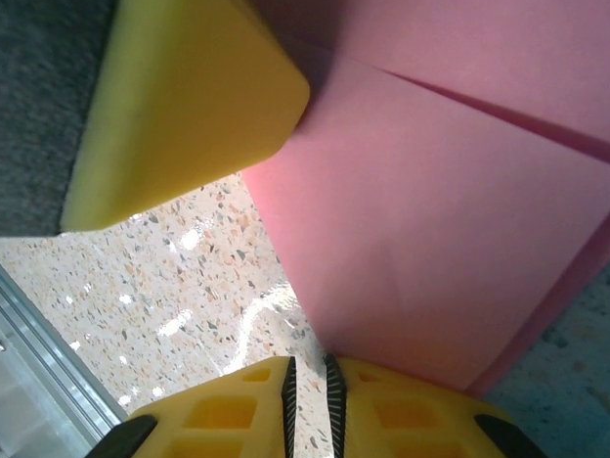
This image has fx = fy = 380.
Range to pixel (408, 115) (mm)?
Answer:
63 mm
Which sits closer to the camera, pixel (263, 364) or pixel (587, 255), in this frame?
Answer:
Pixel (587, 255)
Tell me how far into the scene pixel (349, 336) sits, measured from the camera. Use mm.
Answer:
86 mm
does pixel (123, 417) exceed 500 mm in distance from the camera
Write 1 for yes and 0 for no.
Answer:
0
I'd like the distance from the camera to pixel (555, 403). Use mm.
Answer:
64 mm
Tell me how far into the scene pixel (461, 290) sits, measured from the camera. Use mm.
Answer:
67 mm
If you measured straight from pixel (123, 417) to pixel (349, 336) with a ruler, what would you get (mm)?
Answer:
179 mm
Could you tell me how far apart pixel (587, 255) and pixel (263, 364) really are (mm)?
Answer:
63 mm
